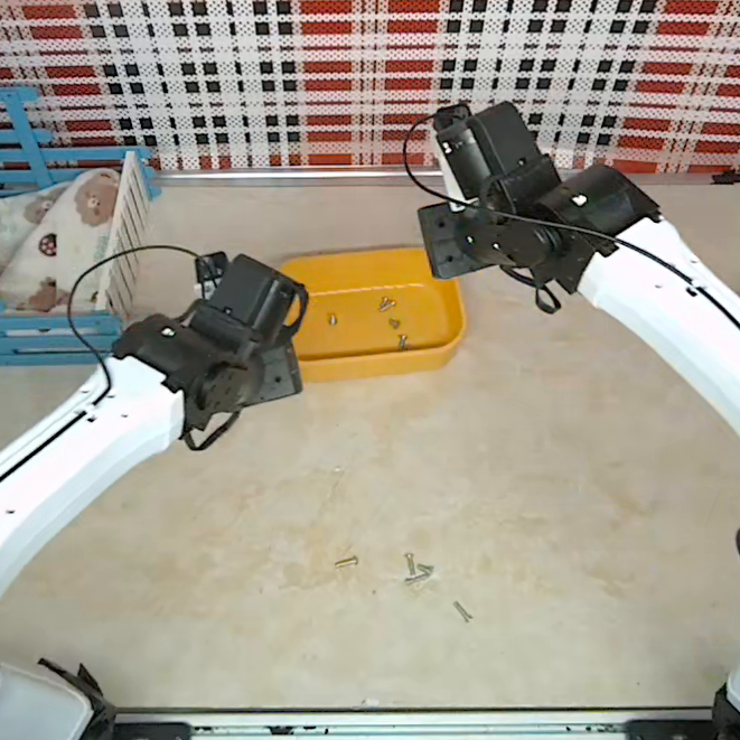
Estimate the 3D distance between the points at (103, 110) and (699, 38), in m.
0.845
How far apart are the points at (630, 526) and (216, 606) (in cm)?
45.5
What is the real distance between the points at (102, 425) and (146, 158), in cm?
81.5
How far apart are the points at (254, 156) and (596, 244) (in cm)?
82.0
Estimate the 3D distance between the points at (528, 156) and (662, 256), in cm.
12.8
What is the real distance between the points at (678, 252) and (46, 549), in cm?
44.1
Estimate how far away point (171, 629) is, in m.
0.832
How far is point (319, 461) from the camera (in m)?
0.959
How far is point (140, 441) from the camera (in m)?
0.551
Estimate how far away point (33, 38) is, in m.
1.104
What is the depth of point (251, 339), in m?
0.639
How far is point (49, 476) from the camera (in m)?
0.488
